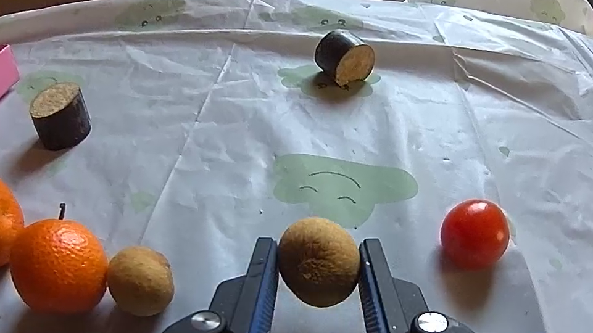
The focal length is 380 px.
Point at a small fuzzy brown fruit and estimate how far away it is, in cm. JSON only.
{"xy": [319, 261], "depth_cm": 10.7}
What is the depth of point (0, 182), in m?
0.125
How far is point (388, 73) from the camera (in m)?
0.264
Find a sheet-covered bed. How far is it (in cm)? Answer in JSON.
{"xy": [505, 102], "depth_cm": 24.6}
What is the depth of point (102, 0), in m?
0.317
